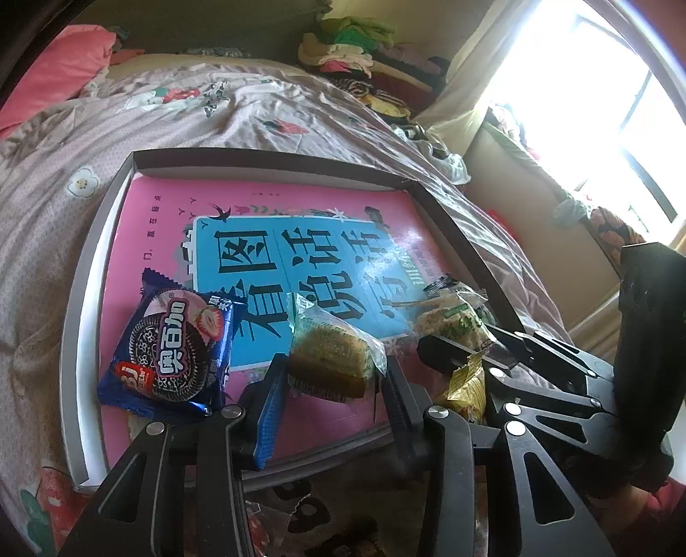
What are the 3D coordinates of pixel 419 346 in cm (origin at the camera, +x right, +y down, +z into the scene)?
(4.6, 3.0, 14.1)

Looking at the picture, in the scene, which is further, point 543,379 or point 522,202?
point 522,202

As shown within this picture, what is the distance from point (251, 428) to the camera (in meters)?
0.070

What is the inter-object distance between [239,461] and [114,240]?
0.503ft

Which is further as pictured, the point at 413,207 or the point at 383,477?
the point at 413,207

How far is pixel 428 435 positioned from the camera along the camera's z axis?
0.230 ft

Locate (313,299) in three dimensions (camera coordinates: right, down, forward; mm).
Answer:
(-15, 4, 162)

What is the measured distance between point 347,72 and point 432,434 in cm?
163.7

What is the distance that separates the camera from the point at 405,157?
0.447 metres

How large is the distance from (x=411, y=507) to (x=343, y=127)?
53.0 centimetres

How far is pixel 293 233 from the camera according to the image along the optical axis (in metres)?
0.190

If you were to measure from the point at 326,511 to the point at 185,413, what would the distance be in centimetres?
7.8

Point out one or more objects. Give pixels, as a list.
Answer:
- shallow grey-rimmed cardboard box lid (77,343)

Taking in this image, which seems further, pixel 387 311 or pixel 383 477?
pixel 387 311

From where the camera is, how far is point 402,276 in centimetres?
20.9

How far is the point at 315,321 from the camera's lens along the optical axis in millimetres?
110

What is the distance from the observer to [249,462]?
2.44 inches

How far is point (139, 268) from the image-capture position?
0.125m
